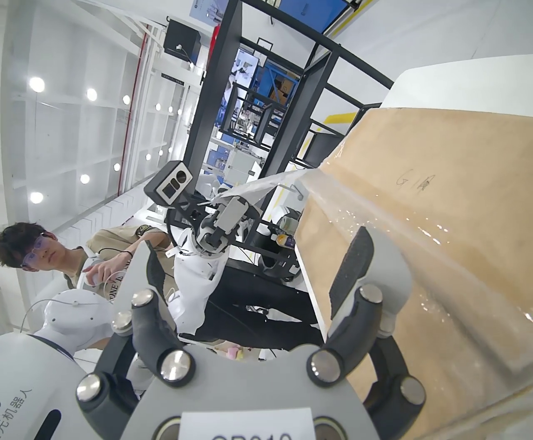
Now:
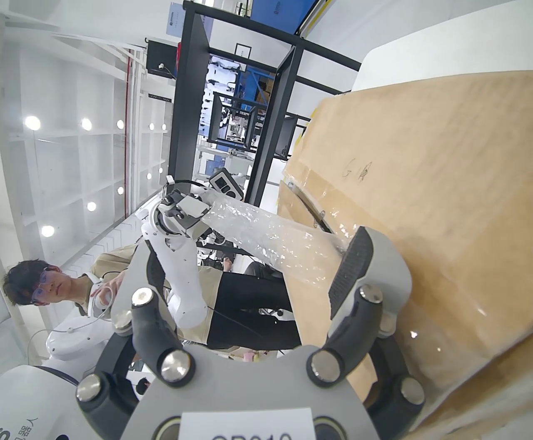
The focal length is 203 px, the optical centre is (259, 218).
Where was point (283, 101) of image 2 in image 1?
[310, 106]
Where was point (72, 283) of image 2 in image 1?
[66, 254]
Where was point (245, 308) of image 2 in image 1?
[237, 304]
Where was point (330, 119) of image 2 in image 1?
[381, 131]
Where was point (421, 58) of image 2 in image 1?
[459, 88]
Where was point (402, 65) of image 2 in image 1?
[439, 90]
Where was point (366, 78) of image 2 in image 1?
[397, 96]
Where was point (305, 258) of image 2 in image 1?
hidden
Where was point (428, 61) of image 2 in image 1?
[467, 93]
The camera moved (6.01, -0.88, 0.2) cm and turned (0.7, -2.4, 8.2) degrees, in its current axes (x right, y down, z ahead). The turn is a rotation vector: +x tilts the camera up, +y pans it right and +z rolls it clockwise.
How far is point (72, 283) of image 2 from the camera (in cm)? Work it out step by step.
Match in image 1: (66, 254)
Lens distortion: too large to triangulate
Estimated depth ≈ 89.4 cm
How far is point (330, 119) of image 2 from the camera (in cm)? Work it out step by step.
Match in image 1: (381, 131)
Lens distortion: too large to triangulate
Estimated depth ≈ 23.5 cm
